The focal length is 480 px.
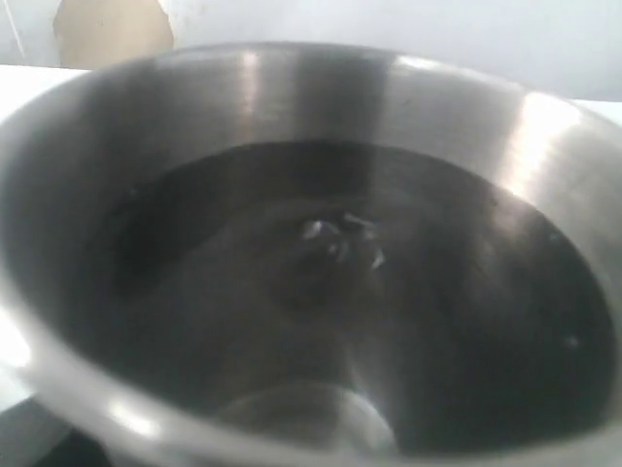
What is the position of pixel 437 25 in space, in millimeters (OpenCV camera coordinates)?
(118, -173, 446)

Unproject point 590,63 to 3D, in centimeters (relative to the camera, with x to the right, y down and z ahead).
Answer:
(26.9, -14.3, 46.4)

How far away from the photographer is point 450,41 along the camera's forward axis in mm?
454

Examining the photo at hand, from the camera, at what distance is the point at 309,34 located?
1.483 feet

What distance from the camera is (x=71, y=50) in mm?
462

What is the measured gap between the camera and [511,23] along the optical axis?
444 millimetres

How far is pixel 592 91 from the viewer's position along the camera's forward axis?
1.570ft

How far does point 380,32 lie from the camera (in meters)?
0.449

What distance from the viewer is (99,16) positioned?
1.454 feet

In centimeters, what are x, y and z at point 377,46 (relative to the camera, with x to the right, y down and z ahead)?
(6.4, -15.7, 45.5)

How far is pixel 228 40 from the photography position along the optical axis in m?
0.452

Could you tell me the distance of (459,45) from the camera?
455mm
